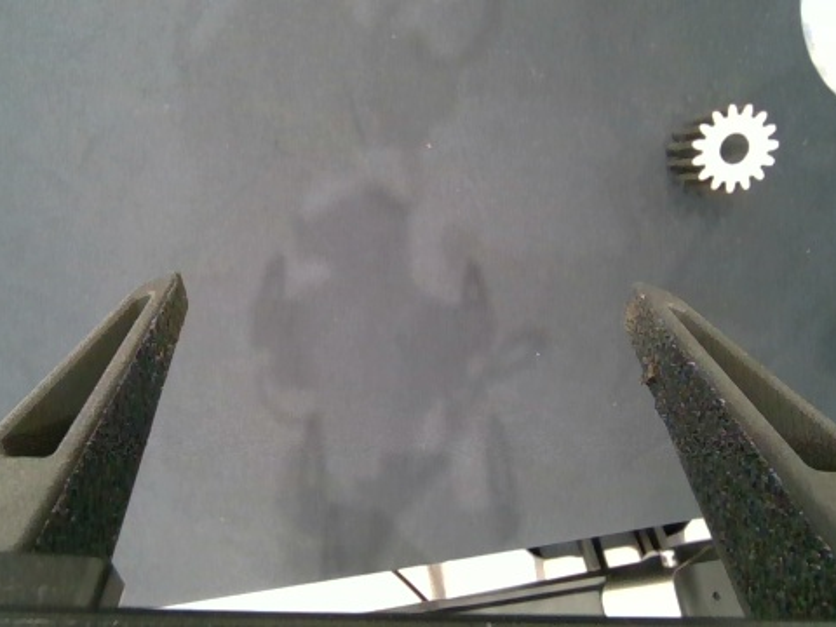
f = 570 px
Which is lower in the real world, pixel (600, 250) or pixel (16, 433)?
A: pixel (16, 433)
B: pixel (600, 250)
B
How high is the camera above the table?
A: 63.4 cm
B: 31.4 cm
B
